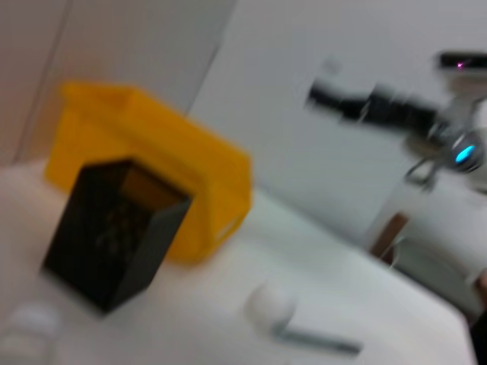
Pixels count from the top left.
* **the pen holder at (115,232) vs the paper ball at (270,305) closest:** The pen holder.
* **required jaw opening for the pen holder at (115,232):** 4 in.
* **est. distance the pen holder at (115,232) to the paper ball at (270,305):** 7 in.
